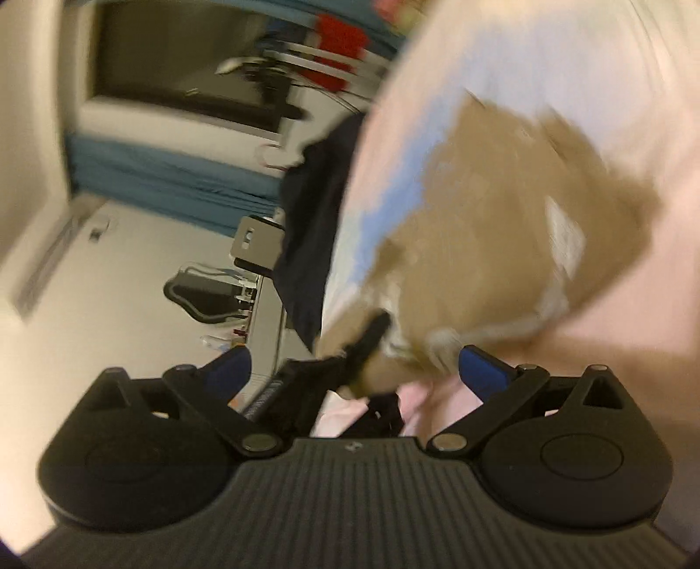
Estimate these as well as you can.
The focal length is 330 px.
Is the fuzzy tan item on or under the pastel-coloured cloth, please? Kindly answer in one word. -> On
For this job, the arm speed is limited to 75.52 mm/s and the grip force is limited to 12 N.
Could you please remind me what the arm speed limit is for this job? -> 75.52 mm/s
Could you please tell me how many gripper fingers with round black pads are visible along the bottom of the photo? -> Two
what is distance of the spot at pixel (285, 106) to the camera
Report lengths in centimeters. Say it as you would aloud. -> One hundred sixty-four centimetres
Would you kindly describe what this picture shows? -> A tilted view of a room from behind a black gripper shows a fuzzy tan item on a pastel-coloured cloth surface, with a dark cloth hanging nearby and blue curtains and white walls in the background.
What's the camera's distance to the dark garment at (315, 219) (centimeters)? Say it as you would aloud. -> Sixty-four centimetres
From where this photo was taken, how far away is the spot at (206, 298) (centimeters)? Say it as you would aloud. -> One hundred eighty centimetres
